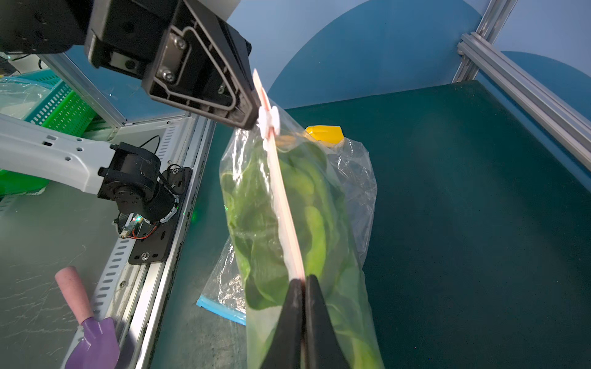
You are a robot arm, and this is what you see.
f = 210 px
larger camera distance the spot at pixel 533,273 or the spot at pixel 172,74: spot at pixel 533,273
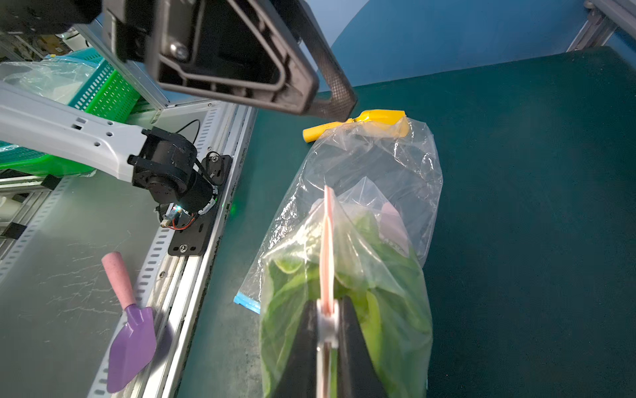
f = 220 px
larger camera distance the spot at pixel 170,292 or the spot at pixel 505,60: spot at pixel 505,60
